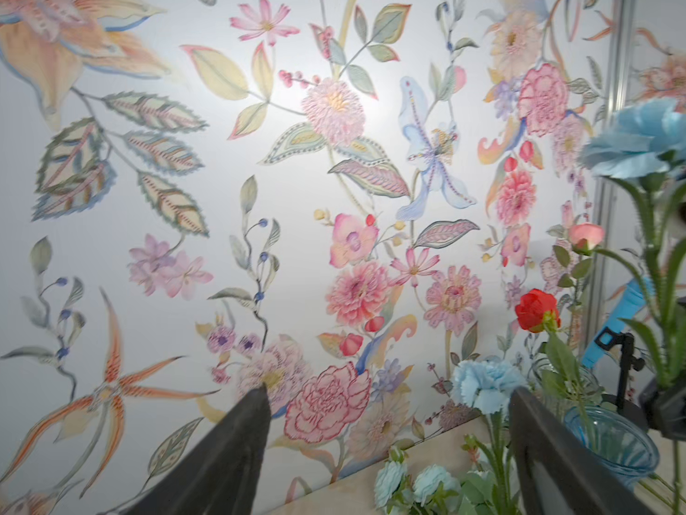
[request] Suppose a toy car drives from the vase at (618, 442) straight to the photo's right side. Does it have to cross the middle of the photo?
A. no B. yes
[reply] A.
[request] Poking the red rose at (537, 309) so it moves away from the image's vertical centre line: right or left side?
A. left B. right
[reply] A.
